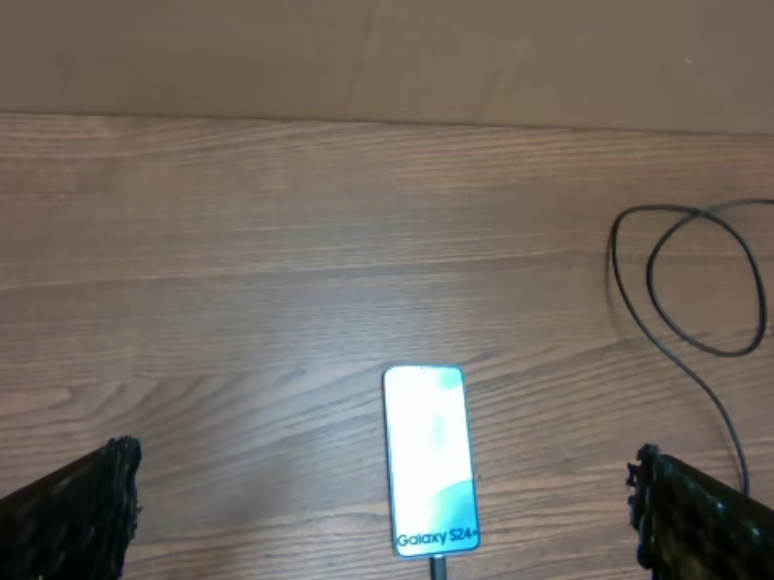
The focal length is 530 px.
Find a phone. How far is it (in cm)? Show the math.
Pixel: (426, 405)
Edges: (389, 463), (471, 455)
Size in pixels = sqrt((471 - 389)^2 + (463 - 455)^2) = 82 px
Actual size: about 7.4 cm
Depth = focal length * actual size / size in pixels = 530 * 7.4 / 82 = 47.8 cm
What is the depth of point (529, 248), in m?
0.556
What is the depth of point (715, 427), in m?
0.545
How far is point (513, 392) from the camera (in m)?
0.503
